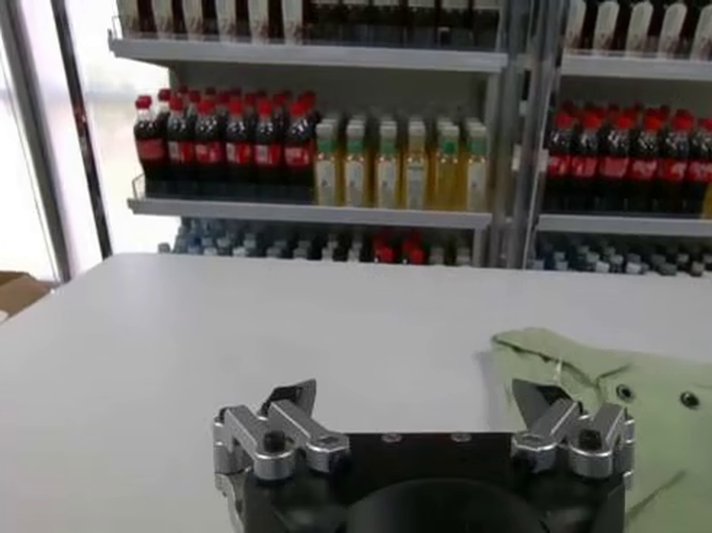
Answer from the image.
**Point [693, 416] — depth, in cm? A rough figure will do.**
33

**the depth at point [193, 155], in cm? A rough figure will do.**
117

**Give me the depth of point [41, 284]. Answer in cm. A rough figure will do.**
200

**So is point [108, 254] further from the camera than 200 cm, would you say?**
No

